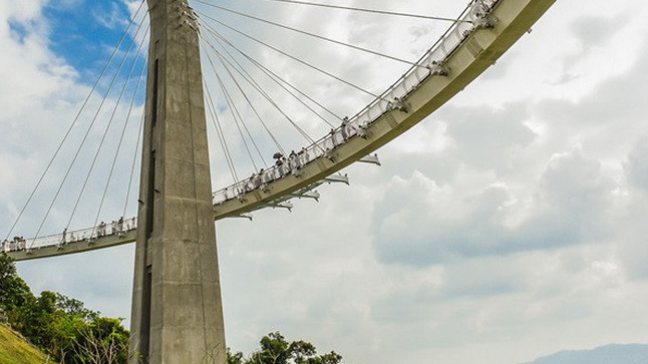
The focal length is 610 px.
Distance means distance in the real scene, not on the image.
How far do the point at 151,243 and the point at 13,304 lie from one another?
1788 centimetres

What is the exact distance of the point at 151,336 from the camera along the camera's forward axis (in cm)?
2220

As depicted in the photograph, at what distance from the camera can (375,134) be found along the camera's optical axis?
849 inches

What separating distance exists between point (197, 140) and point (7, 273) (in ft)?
61.7

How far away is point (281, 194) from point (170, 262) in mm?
6023

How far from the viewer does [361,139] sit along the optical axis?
22124mm

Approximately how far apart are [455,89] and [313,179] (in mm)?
7937

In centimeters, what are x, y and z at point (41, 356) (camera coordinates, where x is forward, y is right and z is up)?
(3639, -1710, -1055)

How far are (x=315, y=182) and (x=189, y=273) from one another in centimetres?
623

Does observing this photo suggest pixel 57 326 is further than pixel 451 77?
Yes

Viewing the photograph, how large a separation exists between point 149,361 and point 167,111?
31.7 feet

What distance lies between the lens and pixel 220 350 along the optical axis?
2296 cm

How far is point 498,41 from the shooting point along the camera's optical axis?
1634cm

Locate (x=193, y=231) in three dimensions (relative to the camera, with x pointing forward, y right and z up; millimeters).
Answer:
(23492, -5097, -1896)

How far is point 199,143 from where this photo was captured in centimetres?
2510

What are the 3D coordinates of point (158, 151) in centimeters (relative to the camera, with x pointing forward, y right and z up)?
(2433, -672, 122)

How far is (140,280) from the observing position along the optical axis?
23580 mm

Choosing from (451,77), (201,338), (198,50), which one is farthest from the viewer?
(198,50)

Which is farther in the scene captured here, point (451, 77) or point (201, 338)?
point (201, 338)

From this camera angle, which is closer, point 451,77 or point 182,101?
point 451,77

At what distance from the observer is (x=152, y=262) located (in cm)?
2283

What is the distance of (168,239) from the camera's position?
22687mm

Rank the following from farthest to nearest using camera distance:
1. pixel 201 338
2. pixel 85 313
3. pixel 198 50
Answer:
pixel 85 313 → pixel 198 50 → pixel 201 338
